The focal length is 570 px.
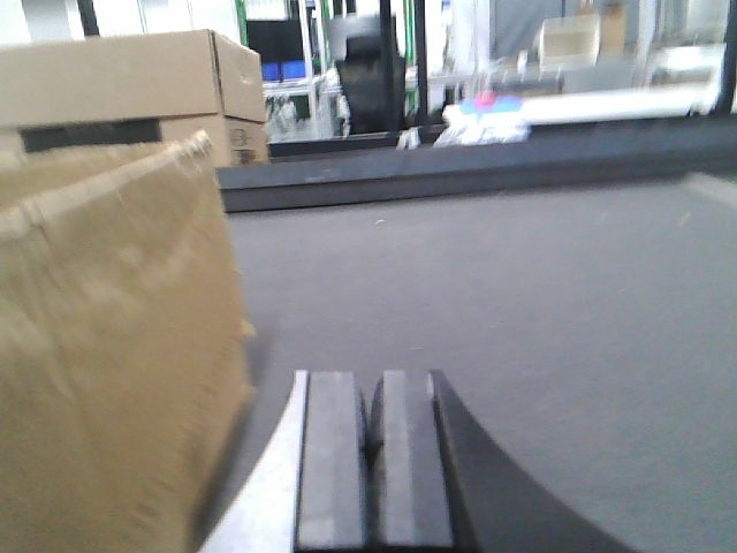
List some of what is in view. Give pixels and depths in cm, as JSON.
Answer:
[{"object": "dark rail", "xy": [461, 167], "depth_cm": 98.8}]

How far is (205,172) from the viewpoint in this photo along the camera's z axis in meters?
0.317

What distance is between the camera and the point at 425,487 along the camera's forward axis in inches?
3.26

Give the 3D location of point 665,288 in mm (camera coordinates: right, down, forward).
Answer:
(287, 29, 560)

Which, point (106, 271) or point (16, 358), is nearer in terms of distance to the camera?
point (16, 358)

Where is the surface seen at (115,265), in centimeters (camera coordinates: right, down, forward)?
(-10.4, 0.3, 23.6)

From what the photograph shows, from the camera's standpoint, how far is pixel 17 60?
3.431ft

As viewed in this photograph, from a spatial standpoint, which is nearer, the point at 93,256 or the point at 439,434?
the point at 439,434

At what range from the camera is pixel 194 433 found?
287 millimetres

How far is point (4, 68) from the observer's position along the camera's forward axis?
100.8 centimetres

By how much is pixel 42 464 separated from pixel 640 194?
855mm

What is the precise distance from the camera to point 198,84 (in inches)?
34.67

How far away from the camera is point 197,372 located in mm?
315

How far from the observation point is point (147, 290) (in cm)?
26.5

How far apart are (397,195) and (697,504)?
0.758 m

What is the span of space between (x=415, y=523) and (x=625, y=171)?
39.99 inches

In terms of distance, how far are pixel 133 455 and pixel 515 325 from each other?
0.378 metres

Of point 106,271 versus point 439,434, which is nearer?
point 439,434
